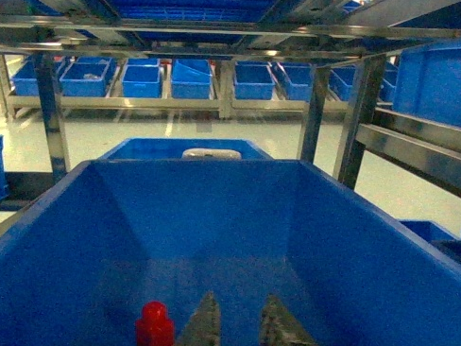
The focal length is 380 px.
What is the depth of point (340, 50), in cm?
68.8
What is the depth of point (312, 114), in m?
0.954
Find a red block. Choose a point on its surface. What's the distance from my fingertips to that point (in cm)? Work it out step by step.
Where the fingertips would meet: at (237, 302), depth ≈ 10.1 cm
Red block: at (155, 329), depth ≈ 39.5 cm
Forward = object depth − fingertip depth = 39.5 − 10.1 = 29.4 cm
Right of the fingertips ≈ -6.0 cm
Down from the fingertips ≈ 9.5 cm
Total distance = √(forward² + right² + down²) = √(29.4² + (-6.0)² + 9.5²) = 31.5 cm
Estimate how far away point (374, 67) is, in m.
0.861
